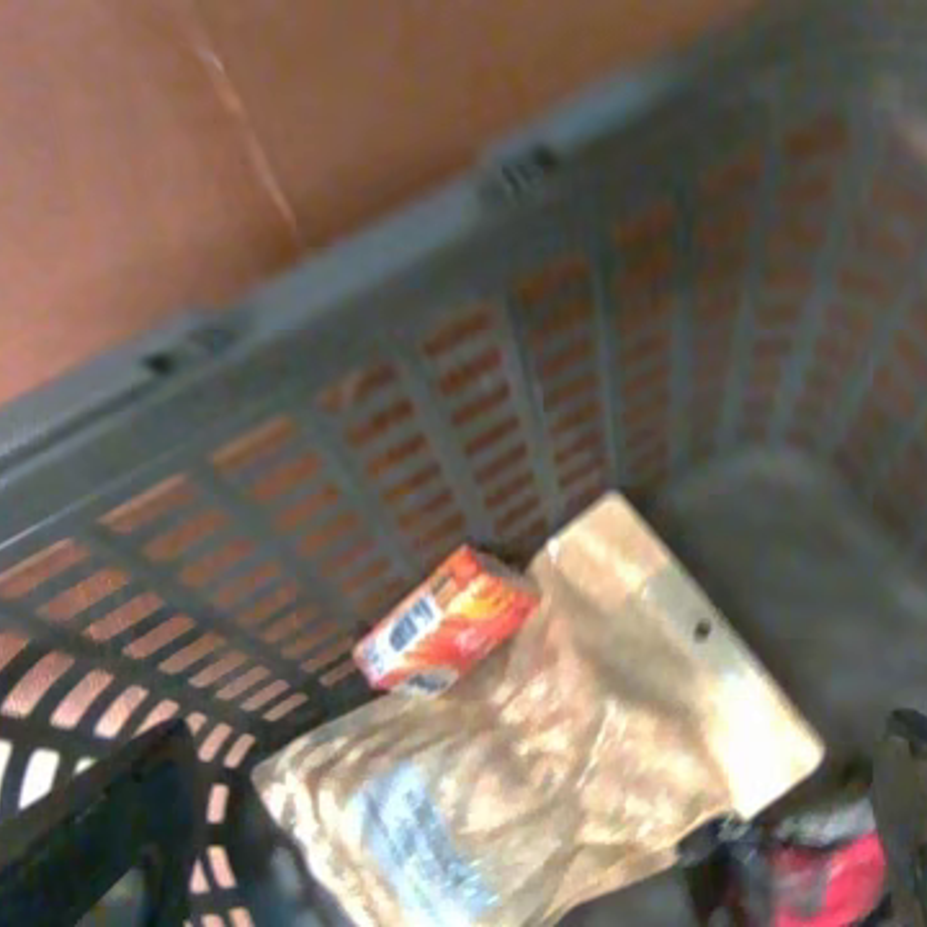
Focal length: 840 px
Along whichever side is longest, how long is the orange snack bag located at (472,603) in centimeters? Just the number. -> 7.7
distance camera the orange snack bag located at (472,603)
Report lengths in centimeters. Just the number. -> 36.2
